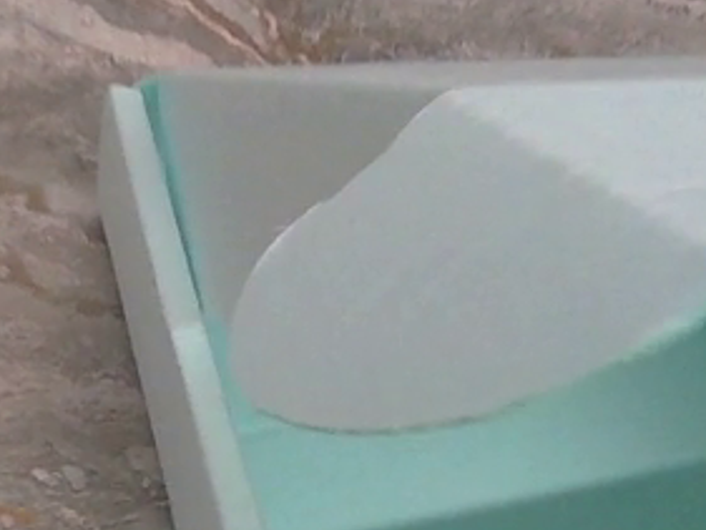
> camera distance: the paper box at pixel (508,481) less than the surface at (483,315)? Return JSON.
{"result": false}
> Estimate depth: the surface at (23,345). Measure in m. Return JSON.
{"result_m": 0.192}
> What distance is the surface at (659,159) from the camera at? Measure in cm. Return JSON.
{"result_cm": 8.5}
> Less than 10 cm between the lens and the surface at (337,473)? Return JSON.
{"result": false}
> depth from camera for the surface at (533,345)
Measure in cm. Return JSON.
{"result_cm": 7.6}
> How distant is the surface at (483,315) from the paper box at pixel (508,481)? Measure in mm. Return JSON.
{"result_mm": 143}
